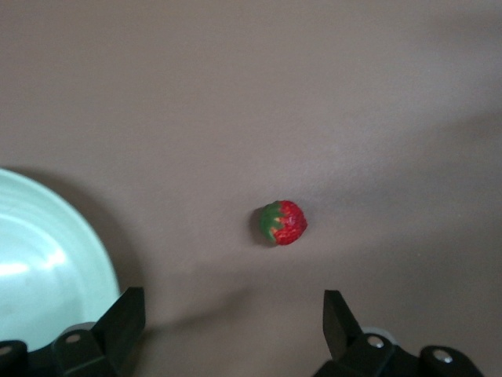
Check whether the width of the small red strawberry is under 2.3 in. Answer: yes
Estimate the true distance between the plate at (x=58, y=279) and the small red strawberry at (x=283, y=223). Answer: 6.1 in
